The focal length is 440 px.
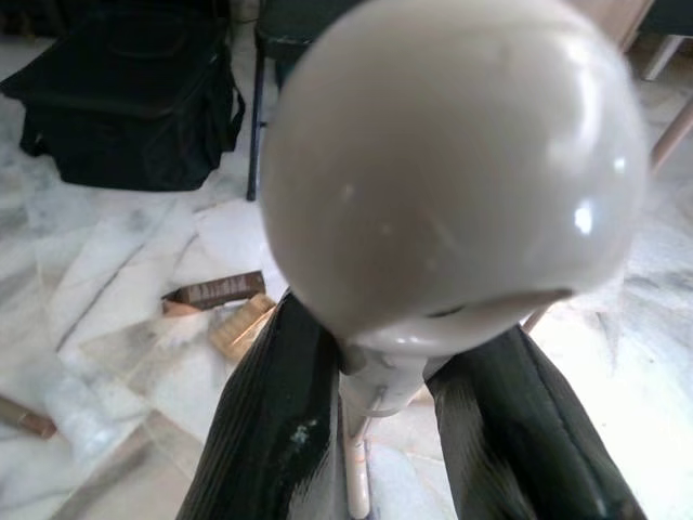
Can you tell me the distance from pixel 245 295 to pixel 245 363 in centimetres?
87.4

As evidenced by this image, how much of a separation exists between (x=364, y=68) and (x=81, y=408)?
917 millimetres

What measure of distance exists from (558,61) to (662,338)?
120.9cm

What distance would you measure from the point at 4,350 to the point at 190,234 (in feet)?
1.369

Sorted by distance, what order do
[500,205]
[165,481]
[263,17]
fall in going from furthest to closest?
1. [263,17]
2. [165,481]
3. [500,205]

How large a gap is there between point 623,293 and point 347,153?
124.3 cm

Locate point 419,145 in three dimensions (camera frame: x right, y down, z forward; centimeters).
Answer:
(0.9, -1.5, 5.9)

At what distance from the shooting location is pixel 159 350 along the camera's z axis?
0.858 m

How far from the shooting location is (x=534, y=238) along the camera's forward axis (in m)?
0.063

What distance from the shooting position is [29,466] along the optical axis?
0.723 metres

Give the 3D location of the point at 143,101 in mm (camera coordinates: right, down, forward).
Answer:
(-445, -336, 935)

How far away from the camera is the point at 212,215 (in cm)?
108.9

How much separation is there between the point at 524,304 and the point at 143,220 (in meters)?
1.116

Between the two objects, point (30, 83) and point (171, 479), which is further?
point (30, 83)

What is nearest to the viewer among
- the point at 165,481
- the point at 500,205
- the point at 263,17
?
the point at 500,205

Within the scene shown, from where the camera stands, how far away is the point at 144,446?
75.6 centimetres

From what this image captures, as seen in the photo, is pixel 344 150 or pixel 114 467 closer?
pixel 344 150

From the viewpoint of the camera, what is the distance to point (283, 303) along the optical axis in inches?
3.03

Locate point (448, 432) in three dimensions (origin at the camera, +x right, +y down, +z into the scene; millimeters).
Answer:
(17, 31, 77)

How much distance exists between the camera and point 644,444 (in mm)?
846

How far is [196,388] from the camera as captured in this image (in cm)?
82.2

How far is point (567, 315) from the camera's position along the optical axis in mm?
1029

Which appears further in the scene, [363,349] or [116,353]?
[116,353]
